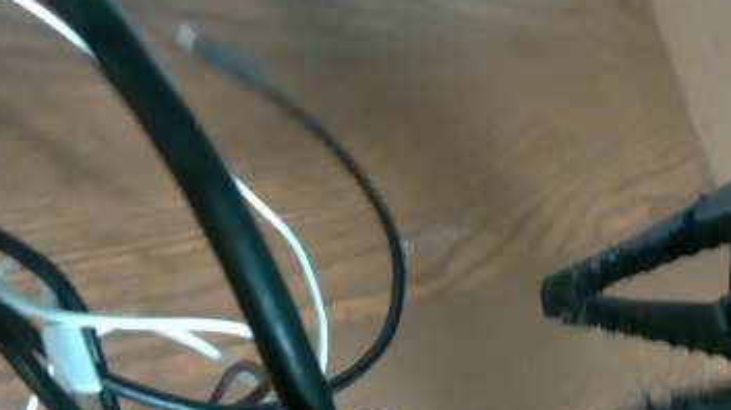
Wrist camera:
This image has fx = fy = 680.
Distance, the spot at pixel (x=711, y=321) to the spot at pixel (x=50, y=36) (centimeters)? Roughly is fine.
37 centimeters
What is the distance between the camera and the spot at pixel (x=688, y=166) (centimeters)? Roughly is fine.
83 centimeters
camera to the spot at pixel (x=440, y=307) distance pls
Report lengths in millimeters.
519 millimeters
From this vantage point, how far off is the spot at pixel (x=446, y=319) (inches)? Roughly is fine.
20 inches
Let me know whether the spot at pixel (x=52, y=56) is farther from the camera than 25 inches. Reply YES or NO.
NO
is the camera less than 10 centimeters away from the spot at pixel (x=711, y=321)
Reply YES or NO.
NO
